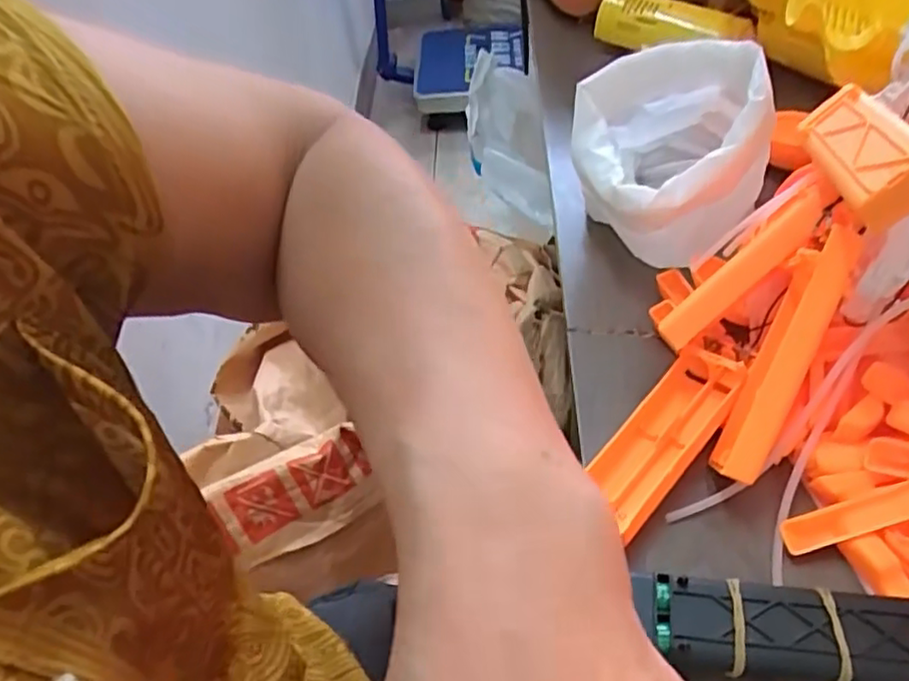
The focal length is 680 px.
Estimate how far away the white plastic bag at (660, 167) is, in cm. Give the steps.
Endpoints: (672, 43), (672, 267)
Physical size ≈ 13.0 cm
Apparent size = 267 - 43 = 224 px
Depth = focal length * physical size / apparent size = 680 * 13.0 / 224 = 39.5 cm
